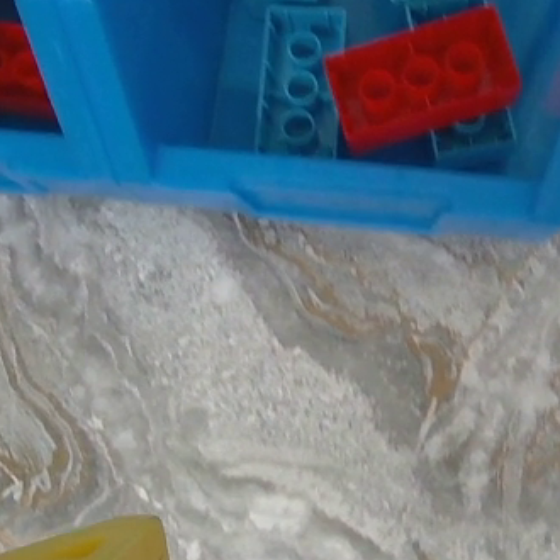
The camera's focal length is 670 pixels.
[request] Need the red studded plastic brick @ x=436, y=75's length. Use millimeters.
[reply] About 64 mm
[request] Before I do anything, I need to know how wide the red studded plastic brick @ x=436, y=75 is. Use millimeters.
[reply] About 35 mm
